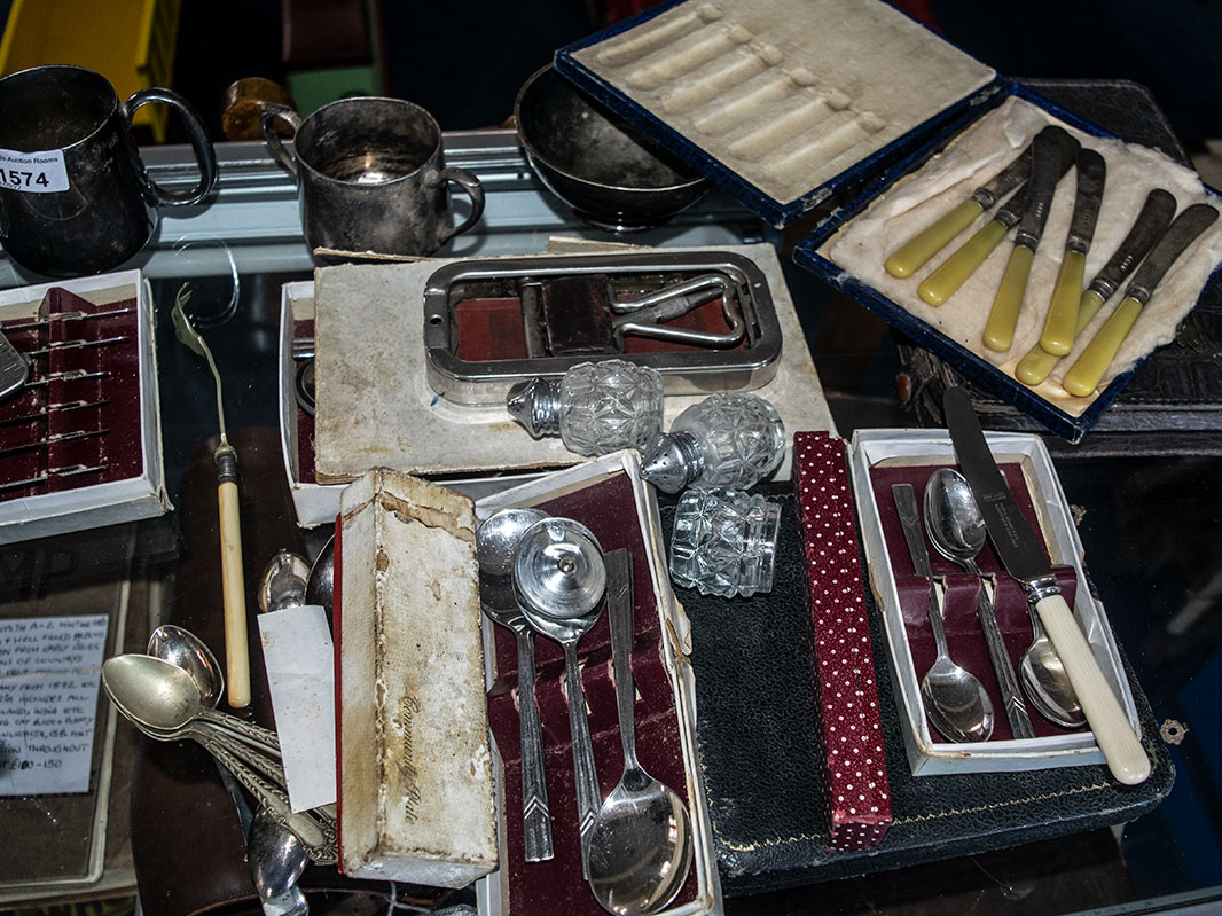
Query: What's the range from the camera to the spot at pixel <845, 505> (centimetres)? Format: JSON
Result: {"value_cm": 64.9}
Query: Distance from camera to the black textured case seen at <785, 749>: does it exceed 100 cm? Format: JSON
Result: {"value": false}
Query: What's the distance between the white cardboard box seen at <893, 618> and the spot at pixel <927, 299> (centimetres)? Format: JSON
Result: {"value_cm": 17.1}
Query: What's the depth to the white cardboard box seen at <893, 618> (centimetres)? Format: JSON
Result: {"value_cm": 62.5}
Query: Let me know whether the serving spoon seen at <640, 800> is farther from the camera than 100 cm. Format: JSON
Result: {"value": false}
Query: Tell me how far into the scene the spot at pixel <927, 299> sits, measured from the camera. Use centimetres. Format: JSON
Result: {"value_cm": 71.7}
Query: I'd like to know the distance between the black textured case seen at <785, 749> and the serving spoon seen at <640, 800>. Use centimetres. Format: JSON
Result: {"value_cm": 7.7}
